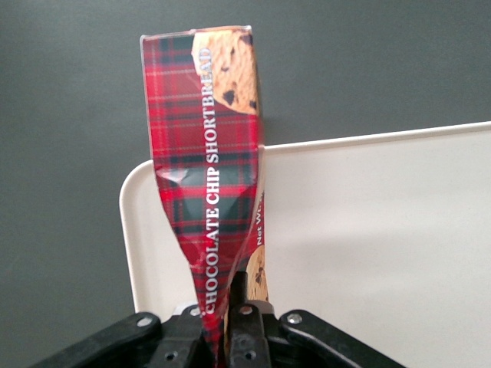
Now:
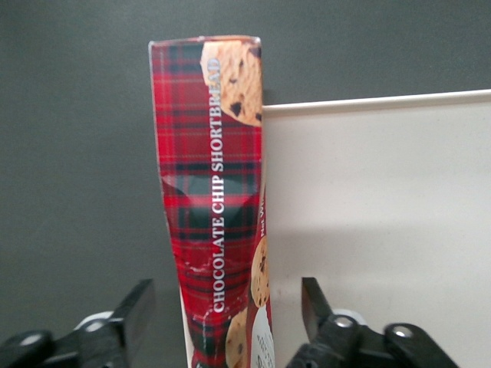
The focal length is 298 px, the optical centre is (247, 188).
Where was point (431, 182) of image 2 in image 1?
[342, 212]
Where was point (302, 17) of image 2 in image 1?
hidden
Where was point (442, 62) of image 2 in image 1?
[342, 115]
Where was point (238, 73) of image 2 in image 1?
moved
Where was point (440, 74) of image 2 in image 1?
[342, 125]
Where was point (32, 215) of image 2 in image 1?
[7, 257]
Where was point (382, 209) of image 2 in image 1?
[303, 237]
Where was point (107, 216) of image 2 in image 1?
[72, 254]
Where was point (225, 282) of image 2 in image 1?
moved
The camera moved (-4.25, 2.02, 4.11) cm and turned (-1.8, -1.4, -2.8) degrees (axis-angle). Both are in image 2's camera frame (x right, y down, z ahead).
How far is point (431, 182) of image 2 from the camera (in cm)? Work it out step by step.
Match in image 1: (342, 212)
Lens distortion: small
With the camera's turn undone = (342, 212) rotated by (1.8, 1.4, 2.8) degrees = (349, 208)
Shift in x = 349 − 431 = -82 px
Pixels from centre = 349 − 247 = 102 px
Depth = (focal length × move right − pixels from centre × move ahead) / shift = (298 × (-4.25) − 102 × 4.11) / (-82) = (-1266.5 − 419.22) / (-82) = -1685.72 / (-82) = 20.6 cm
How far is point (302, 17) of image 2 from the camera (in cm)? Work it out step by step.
Match in image 1: hidden, so can't triangulate
Estimated depth ≈ 19.3 cm
